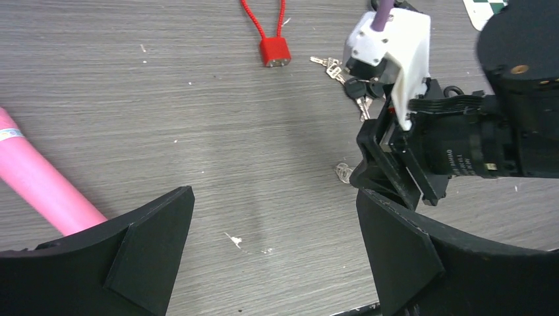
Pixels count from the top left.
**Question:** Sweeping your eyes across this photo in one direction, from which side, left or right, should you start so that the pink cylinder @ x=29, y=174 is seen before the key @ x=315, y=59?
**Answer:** left

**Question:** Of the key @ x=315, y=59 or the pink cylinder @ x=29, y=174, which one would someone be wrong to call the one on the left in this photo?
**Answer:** the key

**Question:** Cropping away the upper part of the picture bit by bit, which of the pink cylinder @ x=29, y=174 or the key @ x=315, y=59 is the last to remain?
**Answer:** the pink cylinder

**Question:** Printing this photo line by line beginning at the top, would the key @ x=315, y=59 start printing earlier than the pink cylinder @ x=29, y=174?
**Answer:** yes

